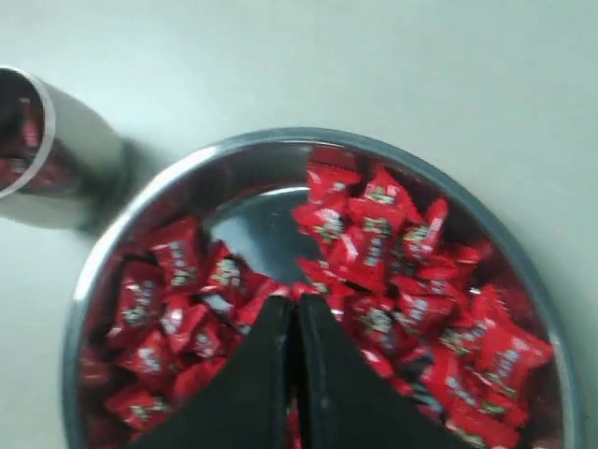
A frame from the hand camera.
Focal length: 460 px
### Seen from the camera, which is farther off, the spot at pixel (92, 35) or the spot at pixel (300, 272)?
the spot at pixel (92, 35)

### How far is the spot at pixel (399, 226) from where the picture was taken in millimeters?
227 millimetres

### Between the spot at pixel (247, 182) and the spot at pixel (415, 399), which is at greater depth?
the spot at pixel (247, 182)

### How far do you reckon the spot at pixel (247, 182) is from the spot at pixel (399, 226) in millimeters?
86 millimetres

### Under 200 millimetres from the camera, the spot at pixel (200, 293)? (yes/no)
no

### the spot at pixel (247, 87) further than 100 millimetres from cam
(yes/no)
yes

### How much distance lies between the spot at pixel (200, 293) and the spot at pixel (415, 399), point to point in millimeters?
120 millimetres

### If I drew a straight line from the spot at pixel (247, 87) to the spot at pixel (92, 35), how long would it be in millimeters?
114 millimetres

